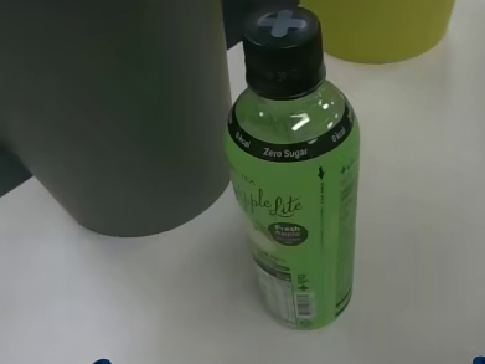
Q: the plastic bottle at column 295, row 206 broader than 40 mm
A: Yes.
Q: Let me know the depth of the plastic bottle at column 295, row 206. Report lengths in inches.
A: Approx. 8.7 in.
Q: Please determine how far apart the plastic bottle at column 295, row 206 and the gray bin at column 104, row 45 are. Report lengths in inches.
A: Approx. 5.2 in.
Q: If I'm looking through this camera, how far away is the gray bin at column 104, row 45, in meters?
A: Approx. 0.249 m.
